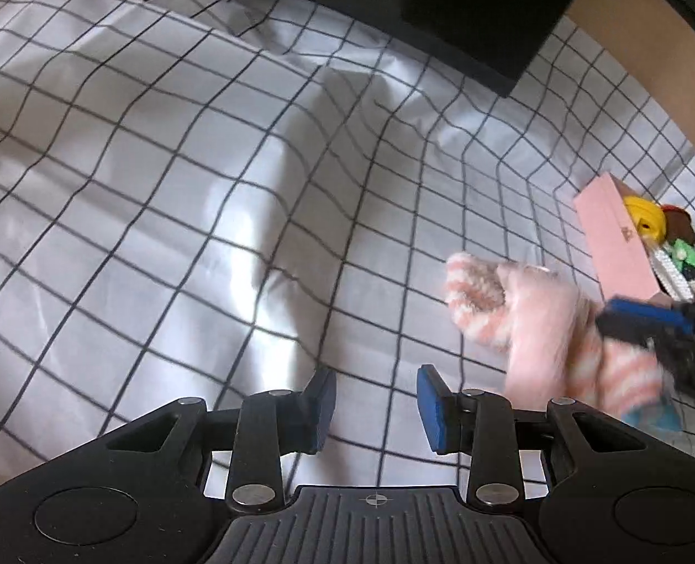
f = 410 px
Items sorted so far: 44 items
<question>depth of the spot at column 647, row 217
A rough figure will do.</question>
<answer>Depth: 0.38 m.</answer>
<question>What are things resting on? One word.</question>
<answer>Cloth</answer>
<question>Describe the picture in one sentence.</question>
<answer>A black gripper is over a rumpled white sheet with dark grid lines, with a pink-and-white striped fabric item and a pink container of colourful things at the right.</answer>
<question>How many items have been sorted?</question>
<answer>44 items</answer>
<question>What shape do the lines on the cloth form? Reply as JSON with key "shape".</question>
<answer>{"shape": "square"}</answer>
